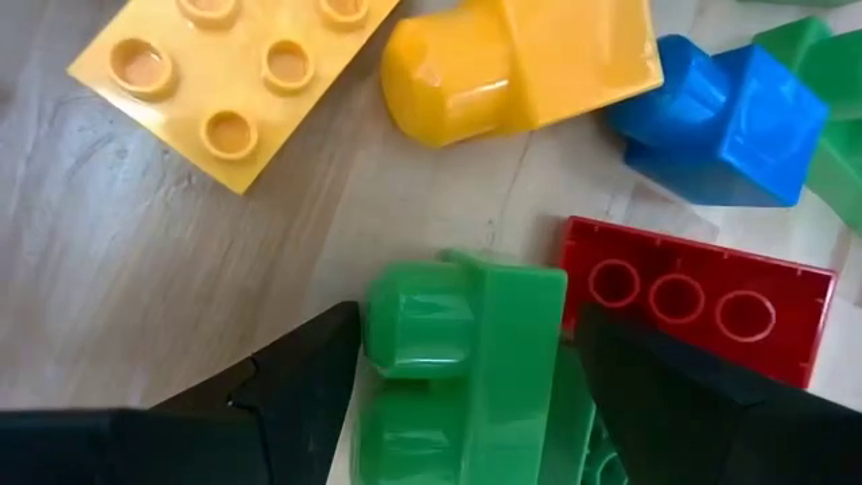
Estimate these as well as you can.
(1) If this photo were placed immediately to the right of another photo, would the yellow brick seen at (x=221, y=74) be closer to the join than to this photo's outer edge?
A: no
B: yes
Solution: B: yes
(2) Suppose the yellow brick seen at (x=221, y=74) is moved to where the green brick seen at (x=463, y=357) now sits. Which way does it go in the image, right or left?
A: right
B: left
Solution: A: right
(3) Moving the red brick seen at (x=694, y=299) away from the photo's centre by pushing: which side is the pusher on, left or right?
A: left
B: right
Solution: A: left
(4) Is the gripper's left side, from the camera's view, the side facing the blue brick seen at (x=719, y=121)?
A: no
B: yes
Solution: A: no
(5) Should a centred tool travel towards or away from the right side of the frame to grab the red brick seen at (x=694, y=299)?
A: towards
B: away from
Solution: A: towards
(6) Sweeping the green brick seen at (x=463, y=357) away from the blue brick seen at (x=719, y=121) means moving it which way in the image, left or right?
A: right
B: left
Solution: B: left
